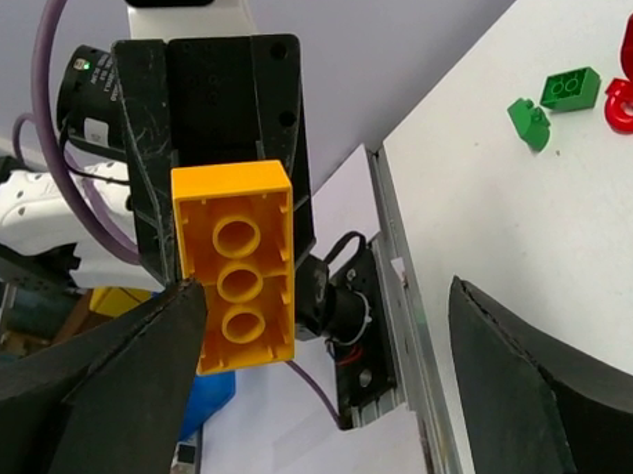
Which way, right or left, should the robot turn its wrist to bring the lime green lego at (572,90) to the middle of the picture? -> right
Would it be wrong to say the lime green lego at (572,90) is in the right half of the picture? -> no
